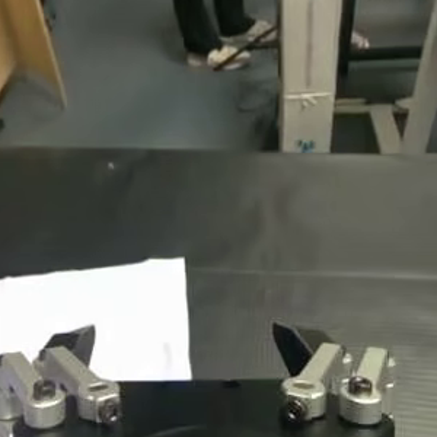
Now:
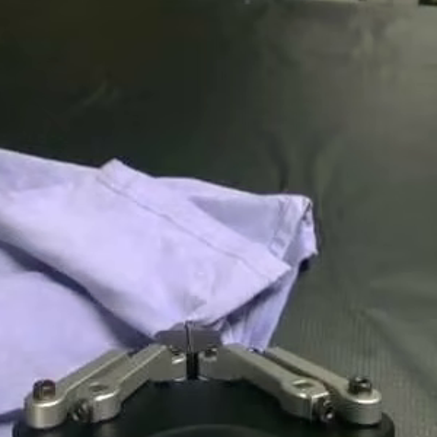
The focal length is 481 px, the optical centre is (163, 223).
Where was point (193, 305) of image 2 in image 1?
out of view
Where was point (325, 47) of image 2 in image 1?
[217, 237]
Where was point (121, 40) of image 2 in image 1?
out of view
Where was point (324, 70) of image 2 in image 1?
[216, 289]
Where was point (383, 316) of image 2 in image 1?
out of view
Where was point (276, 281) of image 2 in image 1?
out of view
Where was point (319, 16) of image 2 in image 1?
[208, 177]
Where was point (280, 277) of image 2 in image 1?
out of view
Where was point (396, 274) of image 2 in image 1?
out of view
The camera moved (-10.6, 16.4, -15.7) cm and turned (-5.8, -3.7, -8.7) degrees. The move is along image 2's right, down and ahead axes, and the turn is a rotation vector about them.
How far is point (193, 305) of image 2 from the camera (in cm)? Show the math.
Match in image 1: out of view, so can't triangulate
Estimated depth ≈ 26.6 cm
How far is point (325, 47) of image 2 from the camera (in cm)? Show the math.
Match in image 1: (217, 237)
Lens distortion: small
With the camera's turn undone = (217, 237) rotated by (5.8, 3.7, 8.7) degrees = (250, 199)
Shift in y = 199 - 47 = 152 px
Pixels from centre = 199 - 223 = -24 px
Depth = (focal length · move down - pixels from centre · move ahead) / shift = (481 · 16.4 - (-24) · (-15.7)) / 152 = (7888.4 - 376.8) / 152 = 7511.6 / 152 = 49.4 cm
